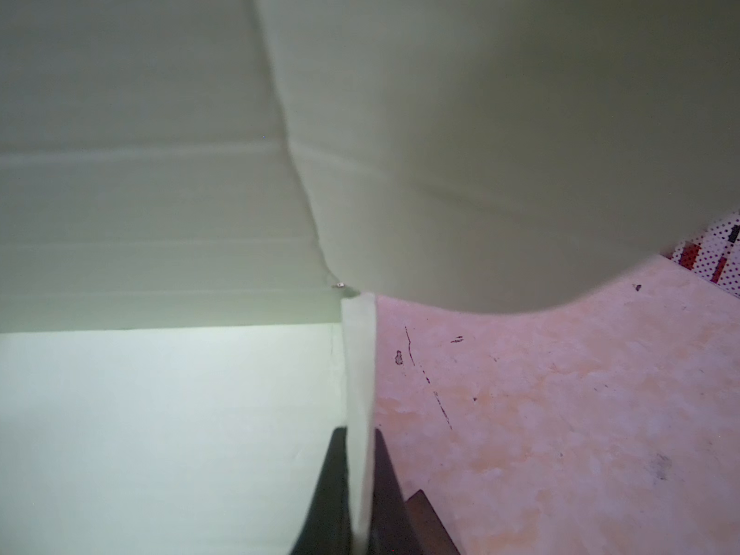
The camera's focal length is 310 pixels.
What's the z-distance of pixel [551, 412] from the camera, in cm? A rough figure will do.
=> About 31 cm from the camera.
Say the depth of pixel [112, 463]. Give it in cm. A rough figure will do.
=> Somewhere near 11 cm.
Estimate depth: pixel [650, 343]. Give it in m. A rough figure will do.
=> Depth: 0.35 m.
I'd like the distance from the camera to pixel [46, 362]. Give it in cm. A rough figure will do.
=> That's 13 cm.
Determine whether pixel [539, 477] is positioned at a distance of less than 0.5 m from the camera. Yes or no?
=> yes
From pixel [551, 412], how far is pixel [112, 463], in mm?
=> Approximately 334 mm.
